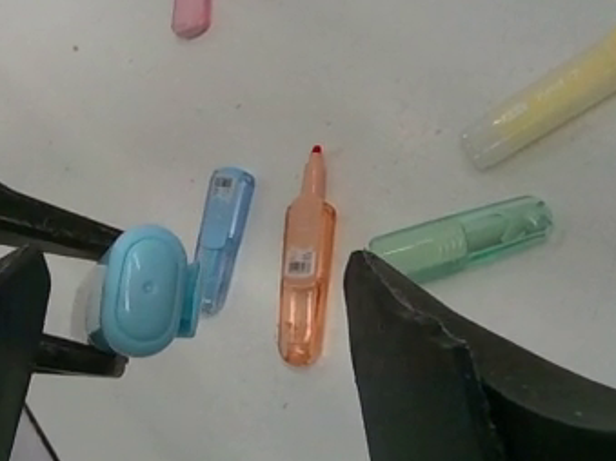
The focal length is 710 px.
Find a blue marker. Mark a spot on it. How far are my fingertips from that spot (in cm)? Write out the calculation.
Where the fingertips would meet: pixel (195, 267), depth: about 14.9 cm
Blue marker: pixel (231, 186), depth: about 41.2 cm
Forward = object depth - fingertip depth = 41.2 - 14.9 = 26.3 cm
Right of the fingertips: about 1.0 cm
Down from the fingertips: about -1.8 cm
Distance = sqrt(forward^2 + right^2 + down^2) = sqrt(26.3^2 + 1.0^2 + (-1.8)^2) = 26.4 cm
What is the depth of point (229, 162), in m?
0.435
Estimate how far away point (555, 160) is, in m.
0.320
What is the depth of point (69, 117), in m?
0.544
